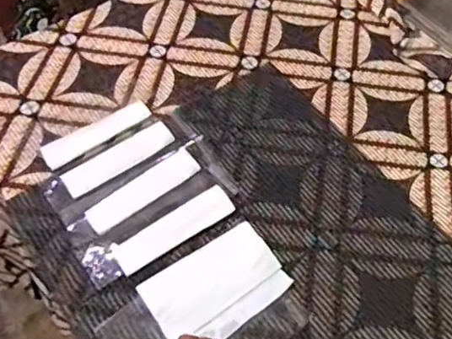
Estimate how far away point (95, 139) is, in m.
0.834
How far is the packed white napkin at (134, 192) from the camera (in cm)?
78.4
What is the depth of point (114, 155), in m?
0.806
